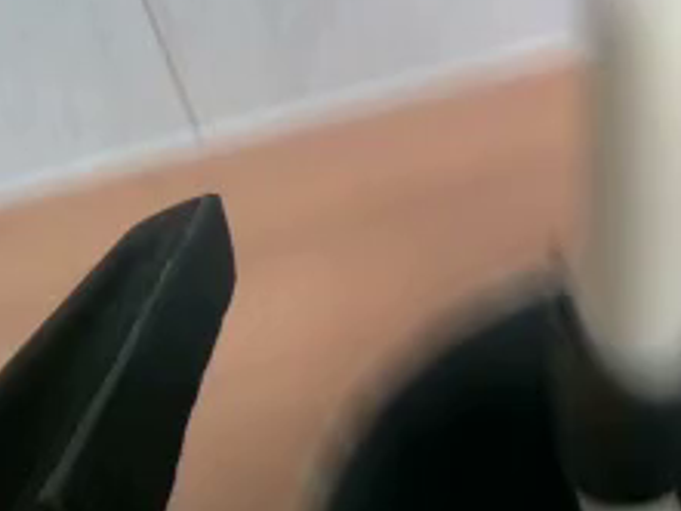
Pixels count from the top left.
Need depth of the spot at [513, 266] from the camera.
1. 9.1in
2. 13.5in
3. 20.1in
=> 3
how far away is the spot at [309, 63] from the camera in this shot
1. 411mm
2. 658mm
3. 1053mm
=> 2
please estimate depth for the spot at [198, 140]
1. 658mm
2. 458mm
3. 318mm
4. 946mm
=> 1
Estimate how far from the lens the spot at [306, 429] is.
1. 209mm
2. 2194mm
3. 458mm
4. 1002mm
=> 3
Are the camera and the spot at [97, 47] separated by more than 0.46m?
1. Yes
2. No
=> 1
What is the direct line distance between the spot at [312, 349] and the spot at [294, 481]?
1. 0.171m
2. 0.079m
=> 2
